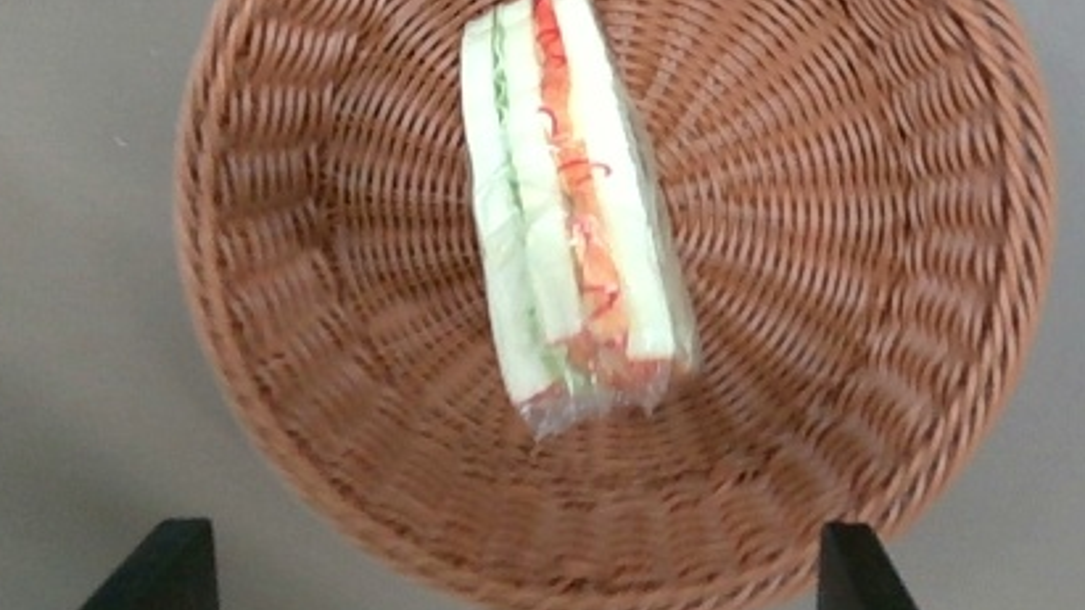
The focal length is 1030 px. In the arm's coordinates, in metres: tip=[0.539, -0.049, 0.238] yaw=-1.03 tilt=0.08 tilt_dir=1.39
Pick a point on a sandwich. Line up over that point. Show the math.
Sandwich: pixel (576, 209)
Where the gripper would land: (578, 358)
Gap right in the image ~ -0.001 m
Gap up in the image ~ 0.037 m
Image right, in the arm's axes = (cos(yaw), sin(yaw)) = (cos(-1.03), sin(-1.03)) = (0.515, -0.857)
Image up, in the arm's axes = (-sin(yaw), cos(yaw)) = (0.857, 0.515)
Move = gap right * image right + gap up * image up = -0.001 * (0.515, -0.857) + 0.037 * (0.857, 0.515) = (0.031, 0.020) m
Goal = tip + move = (0.539, -0.049) + (0.031, 0.020) = (0.570, -0.029) m
Length of the move = sqrt(0.031**2 + 0.020**2) = 0.037 m
Lined up to begin with (within 0.02 m)? 0.037 >= 0.02, so no
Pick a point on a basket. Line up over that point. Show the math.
Basket: pixel (861, 170)
Where the gripper would land: (578, 358)
Gap right in the image ~ 0.096 m
Gap up in the image ~ 0.041 m
Image right, in the arm's axes = (cos(yaw), sin(yaw)) = (cos(-1.03), sin(-1.03)) = (0.515, -0.857)
Image up, in the arm's axes = (-sin(yaw), cos(yaw)) = (0.857, 0.515)
Move = gap right * image right + gap up * image up = 0.096 * (0.515, -0.857) + 0.041 * (0.857, 0.515) = (0.085, -0.061) m
Goal = tip + move = (0.539, -0.049) + (0.085, -0.061) = (0.624, -0.110) m
Length of the move = sqrt(0.085**2 + (-0.061)**2) = 0.105 m
Lined up to begin with (within 0.02 m)? 0.105 >= 0.02, so no
